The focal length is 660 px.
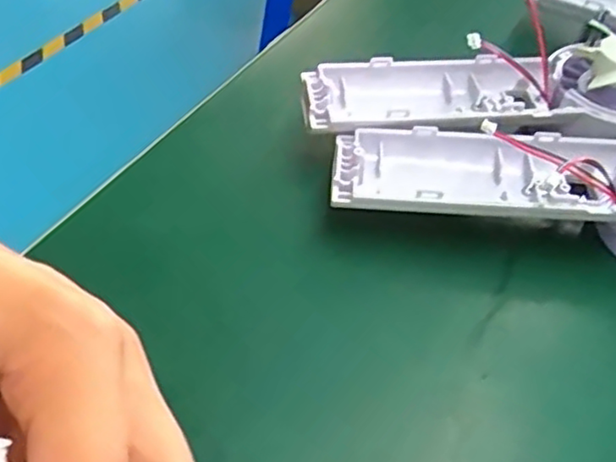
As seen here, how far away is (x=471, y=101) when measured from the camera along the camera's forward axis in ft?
0.98

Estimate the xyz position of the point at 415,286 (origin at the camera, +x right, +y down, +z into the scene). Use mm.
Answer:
(45, 23, 275)

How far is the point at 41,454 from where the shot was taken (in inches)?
5.27

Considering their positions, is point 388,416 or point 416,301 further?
point 388,416

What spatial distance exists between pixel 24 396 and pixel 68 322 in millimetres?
17

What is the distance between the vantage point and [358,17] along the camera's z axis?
3.399 ft

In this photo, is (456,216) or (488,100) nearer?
(456,216)

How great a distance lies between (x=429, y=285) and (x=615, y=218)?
0.08 m

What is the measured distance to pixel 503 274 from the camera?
261 mm

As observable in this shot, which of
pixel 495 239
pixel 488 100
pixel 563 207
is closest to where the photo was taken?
pixel 563 207

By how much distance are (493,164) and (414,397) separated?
11.2 centimetres

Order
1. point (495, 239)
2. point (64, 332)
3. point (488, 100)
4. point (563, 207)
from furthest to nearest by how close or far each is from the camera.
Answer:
point (488, 100)
point (495, 239)
point (563, 207)
point (64, 332)

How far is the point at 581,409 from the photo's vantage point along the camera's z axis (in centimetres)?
25.5

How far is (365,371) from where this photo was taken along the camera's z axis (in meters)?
0.31

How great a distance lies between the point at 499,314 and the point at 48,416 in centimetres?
18.0

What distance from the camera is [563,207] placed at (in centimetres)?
24.6

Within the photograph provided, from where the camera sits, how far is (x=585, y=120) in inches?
11.12

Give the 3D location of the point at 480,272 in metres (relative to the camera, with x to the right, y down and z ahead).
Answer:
(0.069, 0.017, 0.262)

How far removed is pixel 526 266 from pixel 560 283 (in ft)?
0.05

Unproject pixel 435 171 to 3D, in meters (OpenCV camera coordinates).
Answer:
(0.054, -0.025, 0.278)

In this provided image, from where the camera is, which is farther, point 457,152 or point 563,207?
point 457,152

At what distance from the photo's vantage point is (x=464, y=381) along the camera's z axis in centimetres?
27.7
